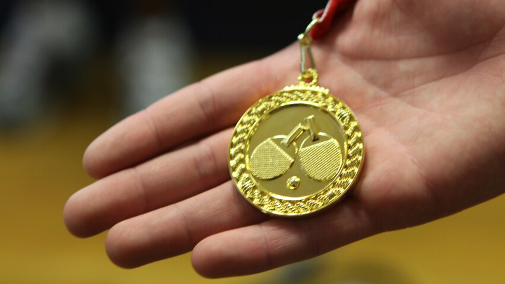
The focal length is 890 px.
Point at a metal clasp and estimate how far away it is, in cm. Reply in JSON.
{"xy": [307, 53], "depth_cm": 34.2}
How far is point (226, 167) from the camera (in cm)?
31.6
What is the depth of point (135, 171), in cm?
31.2
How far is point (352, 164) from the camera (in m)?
0.301
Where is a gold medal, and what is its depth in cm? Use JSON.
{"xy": [296, 147], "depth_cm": 31.4}
